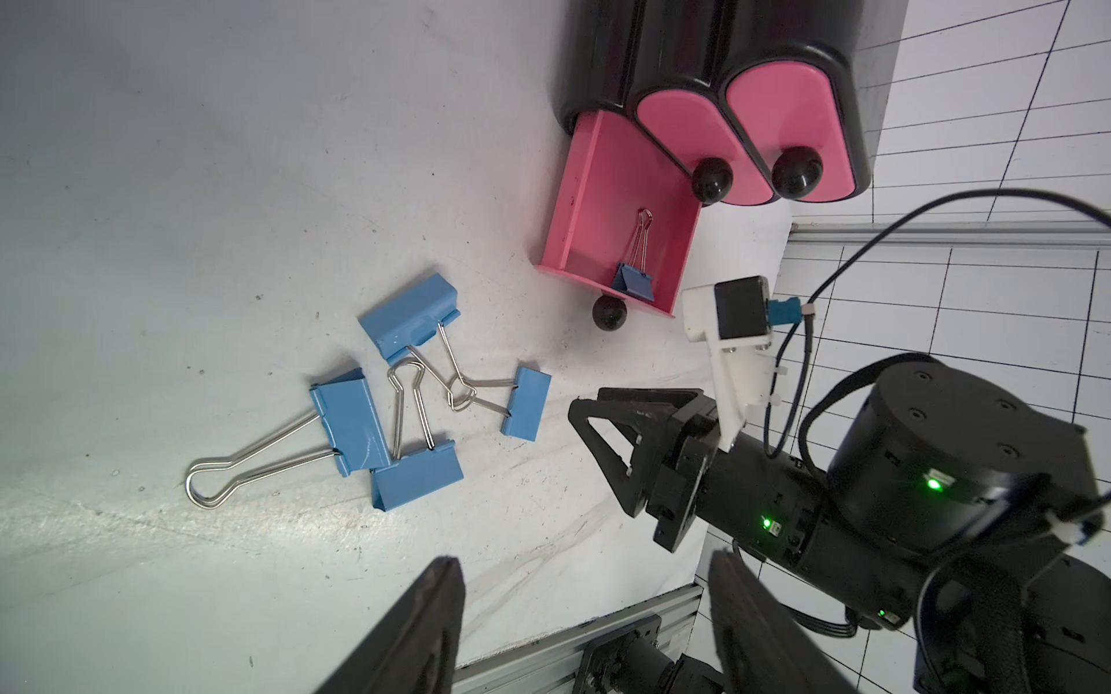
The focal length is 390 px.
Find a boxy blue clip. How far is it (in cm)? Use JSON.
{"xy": [403, 324], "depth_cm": 21.9}
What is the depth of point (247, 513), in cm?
19.0
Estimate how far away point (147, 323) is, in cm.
15.4
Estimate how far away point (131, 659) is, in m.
0.168
